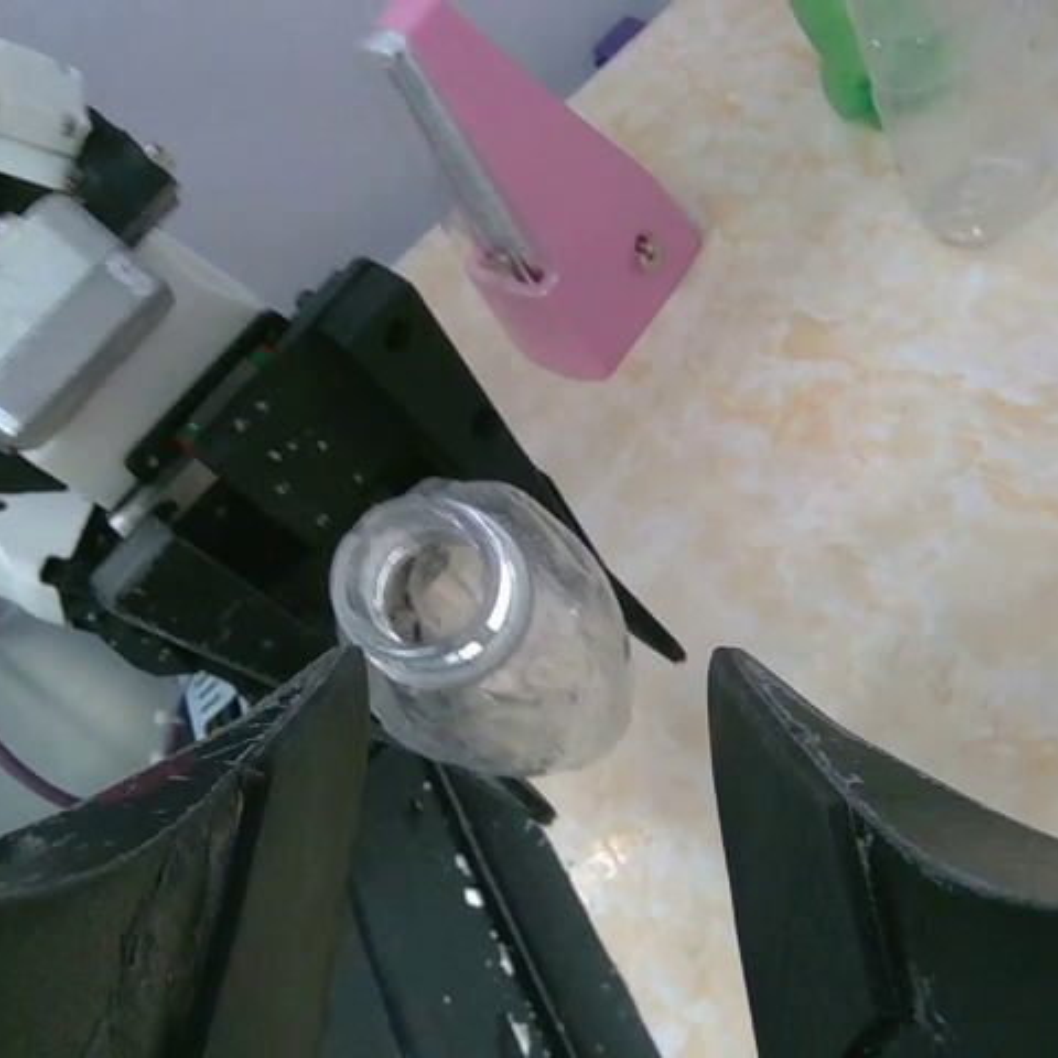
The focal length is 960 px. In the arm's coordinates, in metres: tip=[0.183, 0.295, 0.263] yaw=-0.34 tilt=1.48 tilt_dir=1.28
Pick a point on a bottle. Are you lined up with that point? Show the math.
Bottle: pixel (470, 585)
Going straight down, the gripper lands at: (899, 951)
Offset right in the image ≈ -0.009 m
Offset up in the image ≈ 0.014 m
Image right, in the arm's axes = (cos(yaw), sin(yaw)) = (cos(-0.34), sin(-0.34)) = (0.943, -0.333)
Image up, in the arm's axes = (-sin(yaw), cos(yaw)) = (0.333, 0.943)
Move = offset right · image right + offset up · image up = -0.009 · (0.943, -0.333) + 0.014 · (0.333, 0.943) = (-0.004, 0.016) m
Target = tip + move = (0.183, 0.295) + (-0.004, 0.016) = (0.179, 0.311) m
Distance to move = √((-0.004)² + 0.016²) = 0.016 m
Lined up (within 0.02 m)? 0.016 < 0.02, so yes
